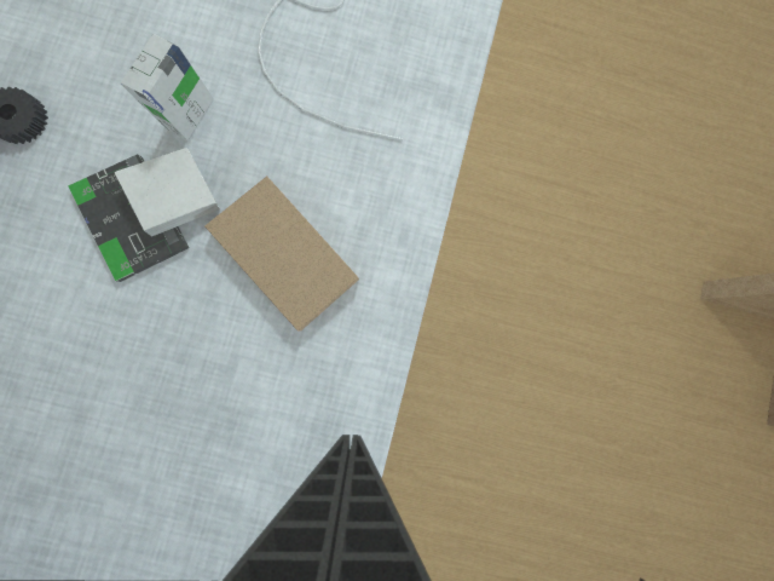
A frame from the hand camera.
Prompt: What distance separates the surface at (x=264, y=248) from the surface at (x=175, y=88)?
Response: Approx. 6.7 in

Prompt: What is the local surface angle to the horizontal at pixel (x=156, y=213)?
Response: Approx. 10 deg

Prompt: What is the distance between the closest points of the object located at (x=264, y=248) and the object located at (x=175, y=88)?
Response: Approx. 3.8 in

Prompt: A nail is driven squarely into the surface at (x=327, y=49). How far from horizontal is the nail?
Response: Approx. 90 deg

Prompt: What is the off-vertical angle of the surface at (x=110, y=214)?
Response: Approx. 90 deg

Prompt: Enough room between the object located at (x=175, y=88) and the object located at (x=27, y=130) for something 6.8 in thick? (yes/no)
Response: No

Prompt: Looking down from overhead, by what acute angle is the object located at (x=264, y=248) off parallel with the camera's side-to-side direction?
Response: Approx. 48 deg

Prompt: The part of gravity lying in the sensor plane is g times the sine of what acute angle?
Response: Approx. 6 deg

